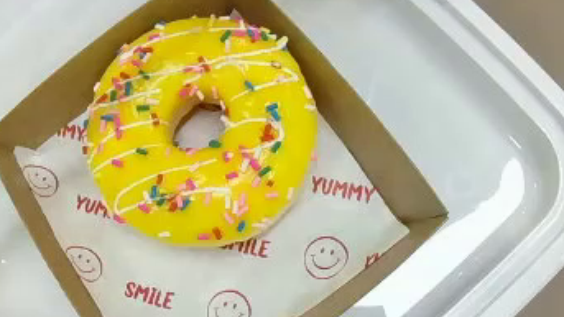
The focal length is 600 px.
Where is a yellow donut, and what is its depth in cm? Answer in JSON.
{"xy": [212, 196], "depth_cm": 21.3}
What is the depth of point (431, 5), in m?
0.225
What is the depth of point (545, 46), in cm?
23.8
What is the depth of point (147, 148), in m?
0.220
